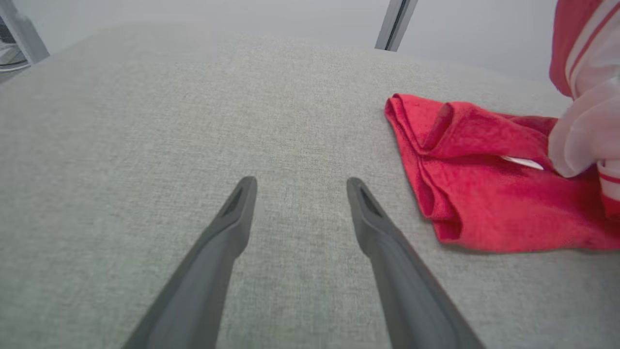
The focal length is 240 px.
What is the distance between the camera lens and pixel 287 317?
0.357ft

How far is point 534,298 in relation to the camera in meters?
0.13

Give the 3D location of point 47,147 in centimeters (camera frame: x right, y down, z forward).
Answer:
(-17.7, -1.3, 15.1)

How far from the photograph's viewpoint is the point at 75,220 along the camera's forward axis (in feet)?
0.40

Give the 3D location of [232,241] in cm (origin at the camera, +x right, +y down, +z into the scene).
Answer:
(-2.5, 2.5, 7.8)

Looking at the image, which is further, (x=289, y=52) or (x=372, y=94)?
(x=289, y=52)

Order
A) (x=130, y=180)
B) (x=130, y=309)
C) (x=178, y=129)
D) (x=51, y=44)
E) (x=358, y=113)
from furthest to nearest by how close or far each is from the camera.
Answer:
(x=51, y=44), (x=358, y=113), (x=178, y=129), (x=130, y=180), (x=130, y=309)

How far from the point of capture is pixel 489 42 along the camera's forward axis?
61.6 centimetres

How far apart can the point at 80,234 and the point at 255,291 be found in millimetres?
96

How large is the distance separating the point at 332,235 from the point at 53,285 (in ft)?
0.45

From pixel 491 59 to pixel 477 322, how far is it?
2.540ft

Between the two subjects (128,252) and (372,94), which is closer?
(128,252)

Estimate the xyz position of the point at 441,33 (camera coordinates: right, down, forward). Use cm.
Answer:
(34.5, -34.8, 61.1)

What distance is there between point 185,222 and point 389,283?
0.11m

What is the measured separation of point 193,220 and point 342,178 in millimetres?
95

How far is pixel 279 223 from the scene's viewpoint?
0.444 feet

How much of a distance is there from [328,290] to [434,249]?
68mm

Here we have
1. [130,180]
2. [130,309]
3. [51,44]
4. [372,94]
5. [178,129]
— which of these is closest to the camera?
[130,309]

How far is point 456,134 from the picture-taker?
0.16m

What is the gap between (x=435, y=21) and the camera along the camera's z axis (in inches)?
23.29

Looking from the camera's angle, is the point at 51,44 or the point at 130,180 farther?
the point at 51,44

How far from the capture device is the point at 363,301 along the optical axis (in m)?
0.12

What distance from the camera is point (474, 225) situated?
140 mm
